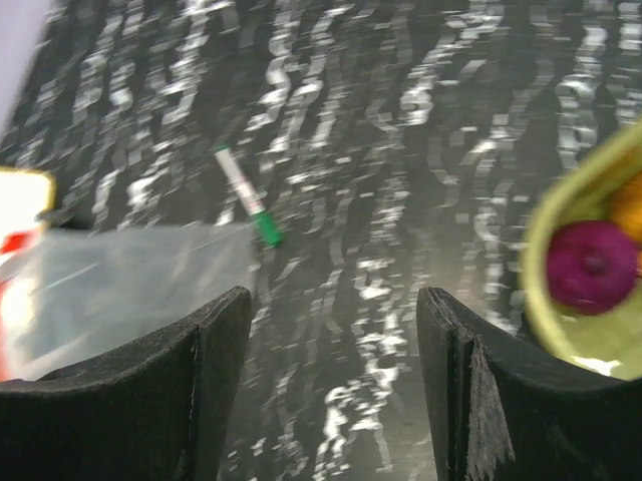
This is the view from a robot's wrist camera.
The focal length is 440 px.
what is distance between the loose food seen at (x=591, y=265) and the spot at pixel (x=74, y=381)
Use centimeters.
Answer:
33.3 cm
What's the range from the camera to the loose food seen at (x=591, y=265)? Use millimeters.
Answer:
304 mm
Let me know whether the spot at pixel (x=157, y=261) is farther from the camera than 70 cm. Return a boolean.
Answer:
False
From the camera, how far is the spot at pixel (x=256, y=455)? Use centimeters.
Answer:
43.8 cm
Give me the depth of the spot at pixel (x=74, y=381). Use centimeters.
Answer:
7.3 cm
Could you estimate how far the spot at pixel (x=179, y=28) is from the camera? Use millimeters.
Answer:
574 mm
